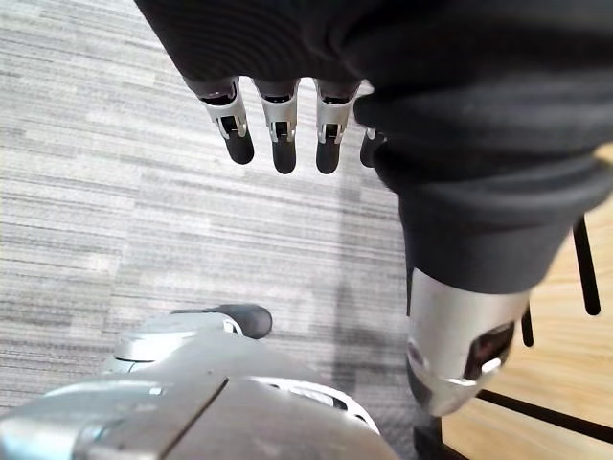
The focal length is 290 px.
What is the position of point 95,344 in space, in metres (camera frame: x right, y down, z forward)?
(-0.373, 0.180, 0.494)

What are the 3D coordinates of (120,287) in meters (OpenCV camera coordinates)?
(-0.347, 0.088, 0.519)

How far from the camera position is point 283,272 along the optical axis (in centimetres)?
60.2

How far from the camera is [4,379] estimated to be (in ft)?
1.487

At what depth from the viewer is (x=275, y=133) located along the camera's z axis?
6.39 inches

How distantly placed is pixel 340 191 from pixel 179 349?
50.5 cm

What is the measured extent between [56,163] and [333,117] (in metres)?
0.623

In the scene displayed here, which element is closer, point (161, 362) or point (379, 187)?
point (161, 362)

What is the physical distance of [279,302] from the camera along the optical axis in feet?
1.928

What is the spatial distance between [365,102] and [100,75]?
742mm

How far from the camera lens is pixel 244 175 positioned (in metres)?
0.619

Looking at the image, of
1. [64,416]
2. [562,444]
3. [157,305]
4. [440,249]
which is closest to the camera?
[440,249]

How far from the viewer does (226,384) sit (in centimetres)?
16.3

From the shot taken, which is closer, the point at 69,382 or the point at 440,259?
the point at 440,259

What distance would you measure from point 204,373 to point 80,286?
0.467m

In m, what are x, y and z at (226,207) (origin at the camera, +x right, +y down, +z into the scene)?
(-0.181, -0.064, 0.596)

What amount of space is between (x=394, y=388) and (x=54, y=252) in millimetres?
700

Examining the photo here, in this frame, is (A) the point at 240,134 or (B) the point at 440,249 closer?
(B) the point at 440,249

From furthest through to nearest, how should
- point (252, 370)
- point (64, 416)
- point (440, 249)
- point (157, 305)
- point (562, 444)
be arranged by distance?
point (157, 305) > point (562, 444) > point (252, 370) > point (64, 416) > point (440, 249)

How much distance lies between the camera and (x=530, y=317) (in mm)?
429

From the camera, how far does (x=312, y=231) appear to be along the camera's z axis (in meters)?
0.637

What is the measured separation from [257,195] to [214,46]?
548 mm

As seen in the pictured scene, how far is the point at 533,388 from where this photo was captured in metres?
0.413
